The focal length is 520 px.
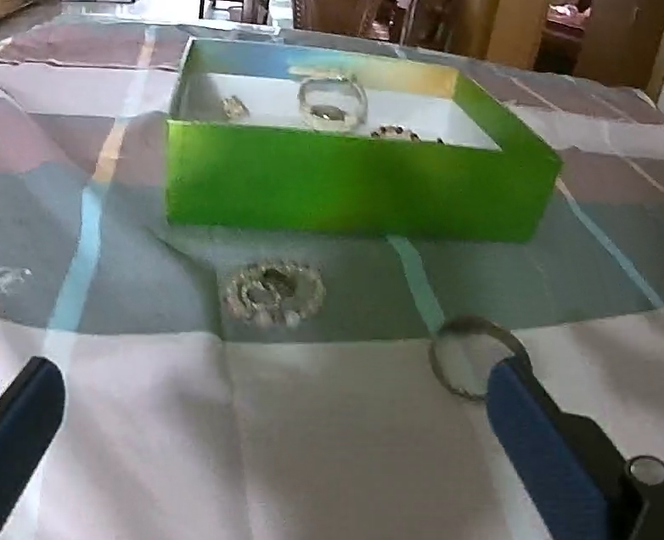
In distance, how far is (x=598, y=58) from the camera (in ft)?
9.790

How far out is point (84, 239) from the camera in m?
0.295

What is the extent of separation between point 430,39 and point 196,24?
223.3 cm

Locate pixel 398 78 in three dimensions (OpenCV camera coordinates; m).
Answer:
(0.069, -0.188, 0.493)

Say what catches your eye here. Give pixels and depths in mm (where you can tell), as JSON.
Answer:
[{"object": "green box", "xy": [357, 187], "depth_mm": 329}, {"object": "beaded bracelet", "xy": [272, 290]}, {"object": "pale bracelet", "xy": [332, 99]}, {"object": "metal bangle", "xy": [472, 357]}, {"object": "striped tablecloth", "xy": [146, 479], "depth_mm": 190}]

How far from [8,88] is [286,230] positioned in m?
0.370

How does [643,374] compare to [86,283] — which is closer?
[86,283]

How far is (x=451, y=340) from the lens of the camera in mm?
292

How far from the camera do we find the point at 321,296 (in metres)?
0.300

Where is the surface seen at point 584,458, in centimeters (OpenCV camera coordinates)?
(4.4, 3.3, 7.9)

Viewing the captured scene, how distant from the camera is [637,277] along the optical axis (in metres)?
0.385

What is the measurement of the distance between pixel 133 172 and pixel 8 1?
4.100m

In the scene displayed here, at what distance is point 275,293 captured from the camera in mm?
294

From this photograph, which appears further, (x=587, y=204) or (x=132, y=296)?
(x=587, y=204)

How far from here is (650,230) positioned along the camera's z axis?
1.512ft

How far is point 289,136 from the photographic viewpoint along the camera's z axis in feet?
0.977

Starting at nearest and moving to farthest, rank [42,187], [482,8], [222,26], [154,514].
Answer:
1. [154,514]
2. [42,187]
3. [222,26]
4. [482,8]

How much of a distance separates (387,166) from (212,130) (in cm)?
11.1
